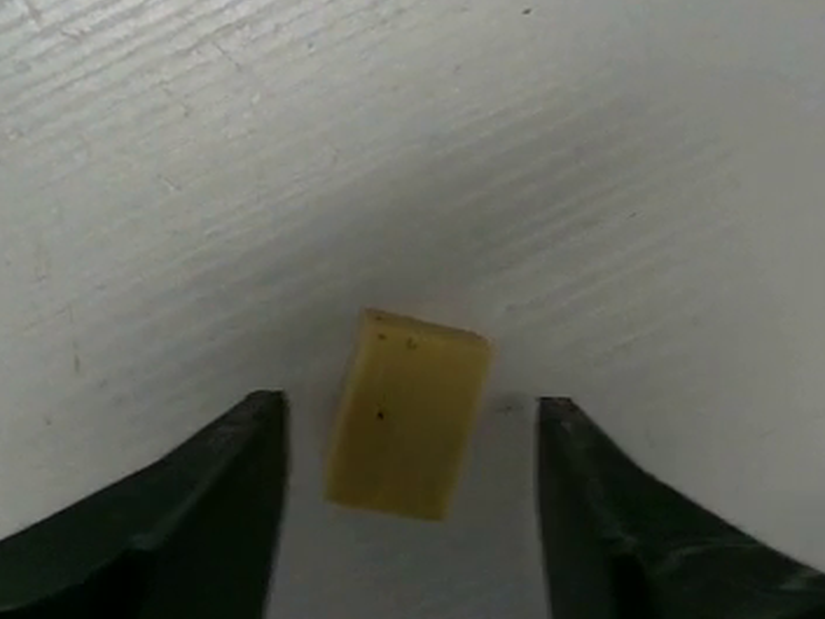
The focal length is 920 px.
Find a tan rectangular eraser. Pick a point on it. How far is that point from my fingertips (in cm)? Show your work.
Where the fingertips would meet: at (407, 415), depth ≈ 14.9 cm
Tan rectangular eraser: at (414, 386), depth ≈ 15.4 cm
Forward = object depth − fingertip depth = 15.4 − 14.9 = 0.5 cm
Right of the fingertips ≈ 0.1 cm
Down from the fingertips ≈ -0.4 cm
Distance = √(forward² + right² + down²) = √(0.5² + 0.1² + (-0.4)²) = 0.6 cm
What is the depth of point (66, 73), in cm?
14.7
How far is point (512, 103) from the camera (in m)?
0.16
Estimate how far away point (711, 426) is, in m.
0.17
